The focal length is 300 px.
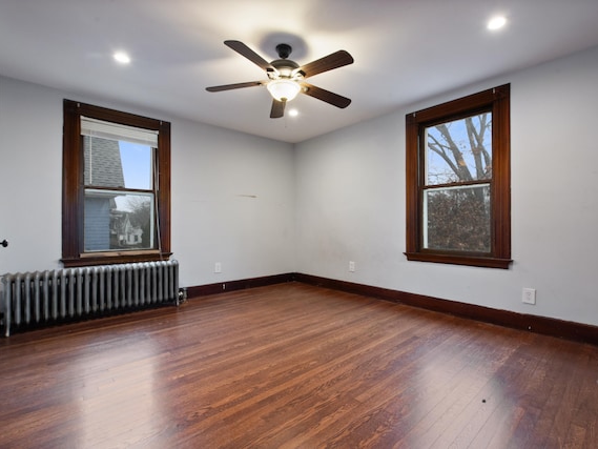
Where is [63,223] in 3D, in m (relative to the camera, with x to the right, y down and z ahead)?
(-2.58, -0.01, 3.28)

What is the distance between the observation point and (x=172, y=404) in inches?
66.4

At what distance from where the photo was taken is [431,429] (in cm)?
147

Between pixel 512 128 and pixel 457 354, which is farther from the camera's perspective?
pixel 512 128

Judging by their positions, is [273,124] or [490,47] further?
[273,124]

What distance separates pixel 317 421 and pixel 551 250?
2.60m

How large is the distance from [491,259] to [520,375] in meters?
1.33

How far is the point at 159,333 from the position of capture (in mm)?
2804

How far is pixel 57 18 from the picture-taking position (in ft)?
7.02

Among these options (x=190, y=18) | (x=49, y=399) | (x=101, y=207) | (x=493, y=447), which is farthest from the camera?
(x=101, y=207)

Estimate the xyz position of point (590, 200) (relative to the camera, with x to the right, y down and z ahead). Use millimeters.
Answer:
(2468, -205, 2486)

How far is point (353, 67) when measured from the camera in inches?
110

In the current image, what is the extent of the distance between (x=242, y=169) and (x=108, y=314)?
263cm

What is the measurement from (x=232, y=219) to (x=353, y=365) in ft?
10.0

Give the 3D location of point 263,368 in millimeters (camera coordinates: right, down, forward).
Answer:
(-252, 1022, 2106)

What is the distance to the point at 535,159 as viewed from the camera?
2768mm

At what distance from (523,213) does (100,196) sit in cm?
462

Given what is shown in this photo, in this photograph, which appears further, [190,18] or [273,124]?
[273,124]

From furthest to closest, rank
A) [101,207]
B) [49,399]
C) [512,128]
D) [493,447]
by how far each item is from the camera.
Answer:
[101,207] > [512,128] > [49,399] > [493,447]

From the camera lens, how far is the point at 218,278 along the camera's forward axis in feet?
14.5

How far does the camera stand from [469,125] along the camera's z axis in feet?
10.9

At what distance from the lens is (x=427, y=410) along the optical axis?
5.31 ft

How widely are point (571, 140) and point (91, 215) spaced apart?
498 centimetres
